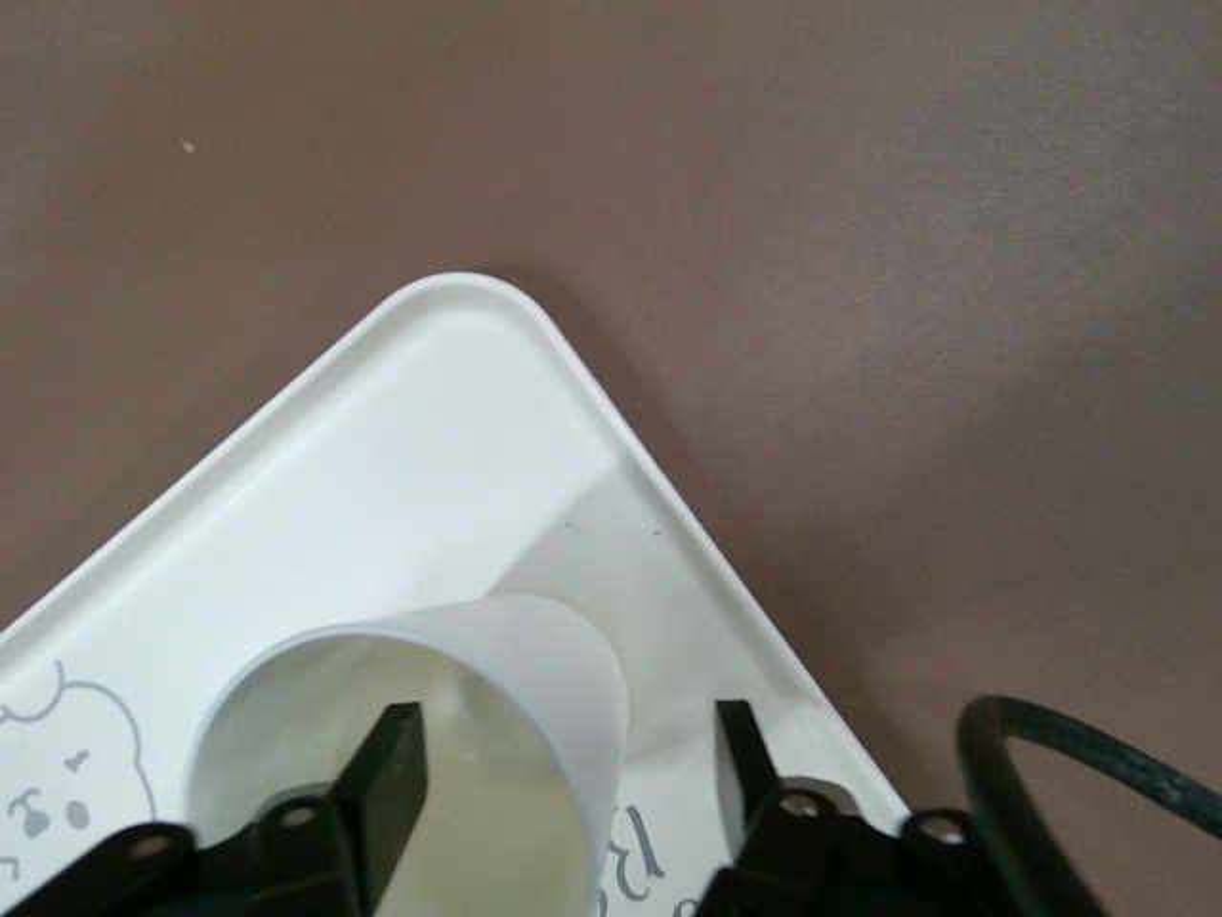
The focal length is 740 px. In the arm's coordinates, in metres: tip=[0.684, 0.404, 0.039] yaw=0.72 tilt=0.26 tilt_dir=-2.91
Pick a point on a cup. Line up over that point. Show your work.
Cup: pixel (516, 679)
Going straight down, the gripper lands at: (608, 679)
Error right in the picture ≈ -0.001 m
Error up in the picture ≈ 0.020 m
Picture right, in the arm's axes = (cos(yaw), sin(yaw)) = (cos(0.72), sin(0.72)) = (0.752, 0.659)
Picture up, in the arm's axes = (-sin(yaw), cos(yaw)) = (-0.659, 0.752)
Move = error right × picture right + error up × picture up = -0.001 × (0.752, 0.659) + 0.020 × (-0.659, 0.752) = (-0.014, 0.014) m
Target = tip + move = (0.684, 0.404) + (-0.014, 0.014) = (0.670, 0.418) m
Length of the move = √((-0.014)² + 0.014²) = 0.01980 m
Lined up before the move (within 0.02 m)? 0.01980 < 0.02, so yes
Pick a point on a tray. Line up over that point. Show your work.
Tray: pixel (447, 459)
Going straight down, the gripper lands at: (608, 679)
Error right in the picture ≈ -0.044 m
Error up in the picture ≈ 0.062 m
Picture right, in the arm's axes = (cos(yaw), sin(yaw)) = (cos(0.72), sin(0.72)) = (0.752, 0.659)
Picture up, in the arm's axes = (-sin(yaw), cos(yaw)) = (-0.659, 0.752)
Move = error right × picture right + error up × picture up = -0.044 × (0.752, 0.659) + 0.062 × (-0.659, 0.752) = (-0.074, 0.018) m
Target = tip + move = (0.684, 0.404) + (-0.074, 0.018) = (0.610, 0.422) m
Length of the move = √((-0.074)² + 0.018²) = 0.076 m
Lined up before the move (within 0.02 m)? 0.076 ≥ 0.02, so no
